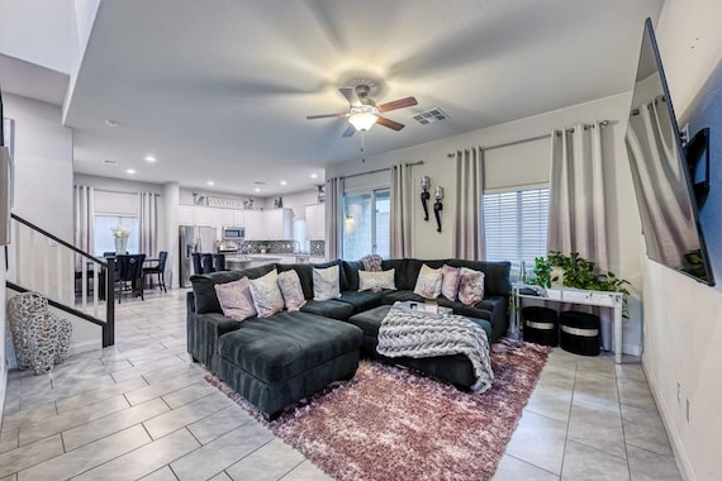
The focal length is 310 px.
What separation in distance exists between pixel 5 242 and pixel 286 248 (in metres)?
7.58

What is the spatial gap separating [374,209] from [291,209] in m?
4.31

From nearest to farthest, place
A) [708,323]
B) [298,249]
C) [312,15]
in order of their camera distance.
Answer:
[708,323]
[312,15]
[298,249]

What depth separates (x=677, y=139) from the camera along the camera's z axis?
111cm

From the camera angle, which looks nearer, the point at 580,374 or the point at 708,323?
the point at 708,323

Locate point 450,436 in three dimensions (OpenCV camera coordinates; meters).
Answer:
(0.56, 1.25, 1.95)

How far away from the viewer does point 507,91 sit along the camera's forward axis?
11.0 feet

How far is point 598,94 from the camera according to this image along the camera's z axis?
346 centimetres

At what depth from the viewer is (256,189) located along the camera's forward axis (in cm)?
883

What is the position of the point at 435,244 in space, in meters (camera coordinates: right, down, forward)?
(1.18, 0.08, 4.94)

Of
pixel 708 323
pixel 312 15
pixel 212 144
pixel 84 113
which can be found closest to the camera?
pixel 708 323

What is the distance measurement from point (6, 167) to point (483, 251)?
464cm

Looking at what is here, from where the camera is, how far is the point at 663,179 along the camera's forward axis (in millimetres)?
1353

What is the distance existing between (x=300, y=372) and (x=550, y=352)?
2779 mm

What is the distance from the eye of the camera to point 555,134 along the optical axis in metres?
3.83

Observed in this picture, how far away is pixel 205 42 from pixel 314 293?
286cm

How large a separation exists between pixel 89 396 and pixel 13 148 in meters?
3.23

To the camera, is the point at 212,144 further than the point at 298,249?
No

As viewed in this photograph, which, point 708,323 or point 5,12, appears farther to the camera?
point 5,12

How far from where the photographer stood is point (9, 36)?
298cm

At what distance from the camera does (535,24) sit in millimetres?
2308

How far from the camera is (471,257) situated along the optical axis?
4.46 metres

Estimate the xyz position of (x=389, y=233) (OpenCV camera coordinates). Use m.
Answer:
(0.50, -0.12, 5.51)
